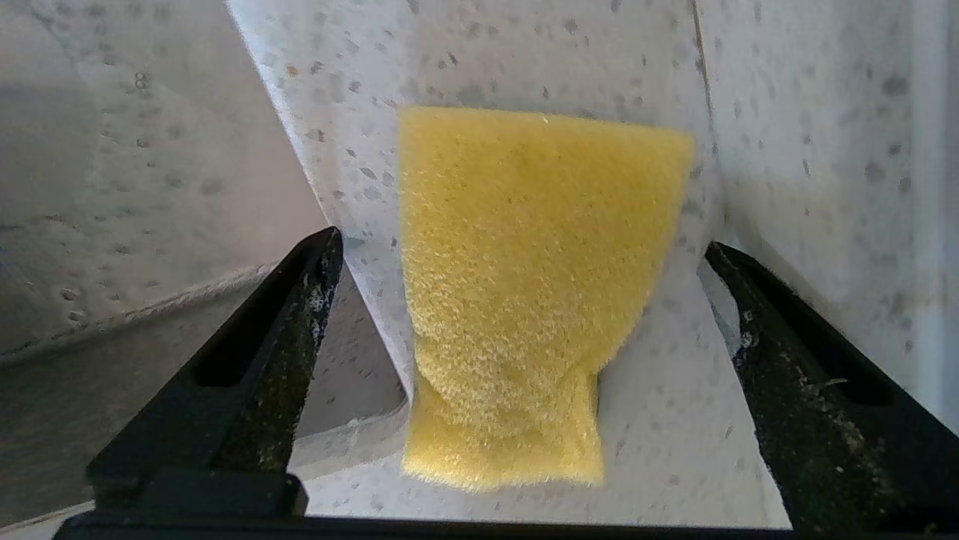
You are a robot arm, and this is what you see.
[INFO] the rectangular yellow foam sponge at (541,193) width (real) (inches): 2.4
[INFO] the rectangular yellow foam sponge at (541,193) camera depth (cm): 11.3
